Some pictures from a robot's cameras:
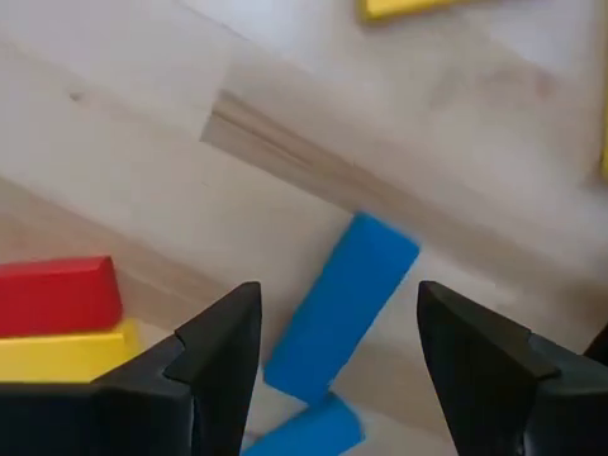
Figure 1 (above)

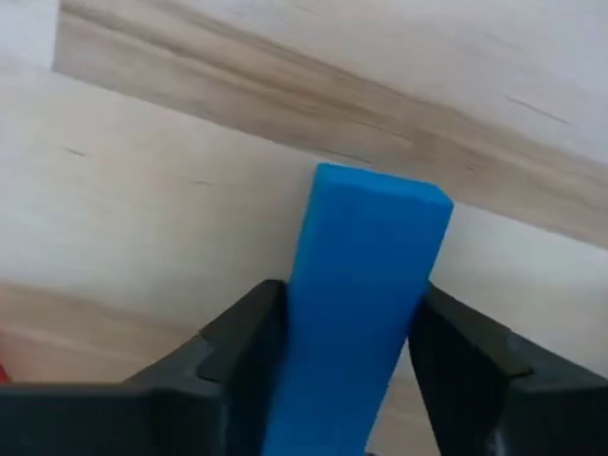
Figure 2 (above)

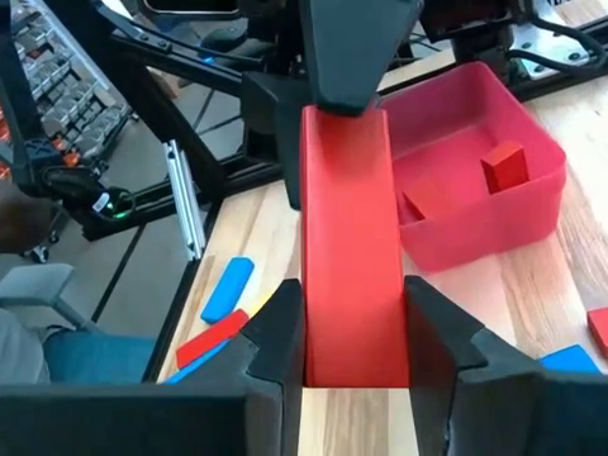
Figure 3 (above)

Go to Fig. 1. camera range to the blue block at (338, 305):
17.7 centimeters
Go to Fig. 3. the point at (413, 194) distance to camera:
39.2 centimeters
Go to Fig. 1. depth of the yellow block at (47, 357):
17.4 centimeters
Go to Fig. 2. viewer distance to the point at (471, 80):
7.9 centimeters
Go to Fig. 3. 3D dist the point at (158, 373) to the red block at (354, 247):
36.1 centimeters
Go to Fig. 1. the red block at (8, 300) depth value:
16.6 centimeters
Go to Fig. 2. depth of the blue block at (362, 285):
8.4 centimeters
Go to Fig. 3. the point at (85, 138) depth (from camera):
359.4 centimeters
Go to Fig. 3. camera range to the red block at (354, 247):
10.2 centimeters
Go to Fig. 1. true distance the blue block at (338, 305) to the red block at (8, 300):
13.8 centimeters
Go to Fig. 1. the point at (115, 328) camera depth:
17.7 centimeters
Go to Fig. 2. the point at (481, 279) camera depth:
9.7 centimeters
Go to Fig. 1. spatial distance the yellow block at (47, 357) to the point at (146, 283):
5.2 centimeters
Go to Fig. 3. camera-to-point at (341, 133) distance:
11.4 centimeters
